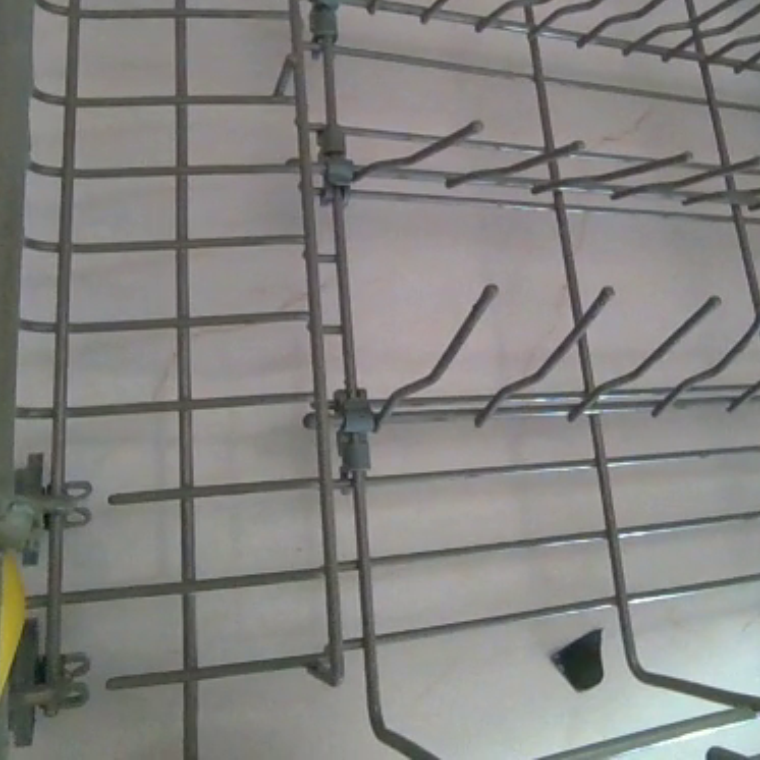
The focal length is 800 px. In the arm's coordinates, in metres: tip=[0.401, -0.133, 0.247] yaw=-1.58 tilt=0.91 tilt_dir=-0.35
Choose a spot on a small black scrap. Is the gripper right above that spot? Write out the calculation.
Small black scrap: at (577, 659)
Where the gripper would land: (181, 591)
Error right in the image ≈ 0.166 m
Error up in the image ≈ -0.027 m
Image right, in the arm's axes = (cos(yaw), sin(yaw)) = (cos(-1.58), sin(-1.58)) = (-0.009, -1.000)
Image up, in the arm's axes = (-sin(yaw), cos(yaw)) = (1.000, -0.009)
Move = error right × image right + error up × image up = 0.166 × (-0.009, -1.000) + (-0.027) × (1.000, -0.009) = (-0.028, -0.166) m
Target = tip + move = (0.401, -0.133) + (-0.028, -0.166) = (0.373, -0.299) m
Length of the move = √((-0.028)² + (-0.166)²) = 0.168 m
Lined up (within 0.02 m)? 0.168 ≥ 0.02, so no
